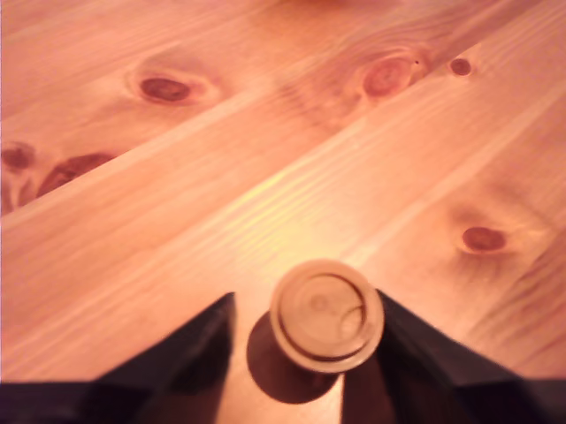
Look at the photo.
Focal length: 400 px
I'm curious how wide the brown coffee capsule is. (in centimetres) Best guess: 3.0 cm.
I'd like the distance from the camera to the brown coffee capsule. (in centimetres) It's 10.5 cm away.
